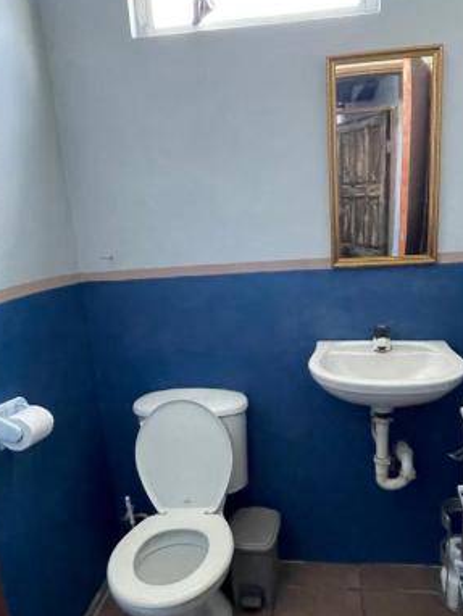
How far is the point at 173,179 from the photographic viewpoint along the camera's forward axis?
171cm

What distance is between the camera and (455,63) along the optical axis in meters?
1.49

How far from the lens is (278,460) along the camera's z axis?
1.83 m

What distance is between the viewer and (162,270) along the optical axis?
179cm

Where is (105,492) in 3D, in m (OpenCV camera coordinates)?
(-0.50, 0.76, 1.92)

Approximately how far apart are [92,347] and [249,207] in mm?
808

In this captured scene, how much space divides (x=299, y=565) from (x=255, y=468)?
45 centimetres

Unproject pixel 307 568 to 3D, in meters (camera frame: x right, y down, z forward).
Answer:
(0.31, 1.07, 1.85)

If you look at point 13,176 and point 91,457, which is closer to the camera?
point 13,176

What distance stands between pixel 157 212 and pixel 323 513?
1319 mm

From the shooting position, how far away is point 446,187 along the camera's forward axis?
1.56m

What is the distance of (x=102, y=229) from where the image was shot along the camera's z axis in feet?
5.91

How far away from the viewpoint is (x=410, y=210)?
5.19 feet

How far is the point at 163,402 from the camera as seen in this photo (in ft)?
5.61

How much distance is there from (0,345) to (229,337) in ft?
2.47

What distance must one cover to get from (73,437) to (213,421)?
0.51 m

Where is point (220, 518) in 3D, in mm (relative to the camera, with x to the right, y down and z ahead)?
(-33, 729, 1596)

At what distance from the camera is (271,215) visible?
5.51ft

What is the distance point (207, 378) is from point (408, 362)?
29.2 inches

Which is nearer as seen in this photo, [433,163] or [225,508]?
[433,163]
